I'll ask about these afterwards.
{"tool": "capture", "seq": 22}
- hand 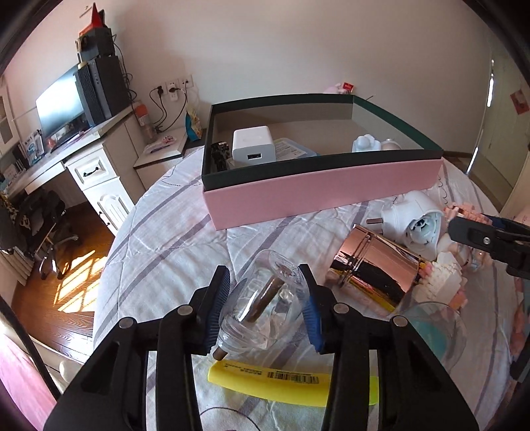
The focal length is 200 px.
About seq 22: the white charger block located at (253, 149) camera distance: 17.6 centimeters
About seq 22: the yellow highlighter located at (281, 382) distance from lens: 7.1 centimeters
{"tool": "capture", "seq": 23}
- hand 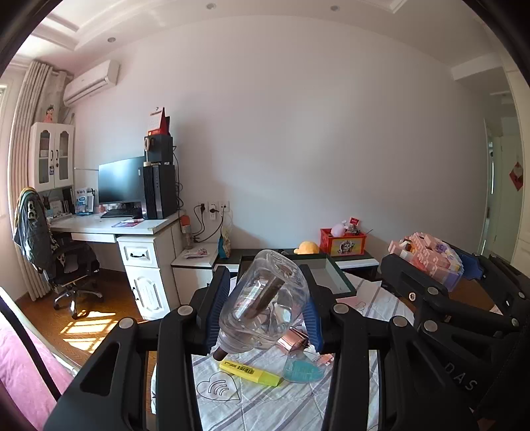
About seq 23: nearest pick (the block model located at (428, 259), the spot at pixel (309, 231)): the block model located at (428, 259)
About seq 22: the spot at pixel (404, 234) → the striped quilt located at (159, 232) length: 22.3 centimeters
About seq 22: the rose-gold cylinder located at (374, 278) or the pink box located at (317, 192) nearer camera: the rose-gold cylinder
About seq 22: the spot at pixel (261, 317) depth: 8.7 centimeters
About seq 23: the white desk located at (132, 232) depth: 105.9 centimeters
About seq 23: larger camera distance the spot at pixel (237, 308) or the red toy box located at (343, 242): the red toy box located at (343, 242)
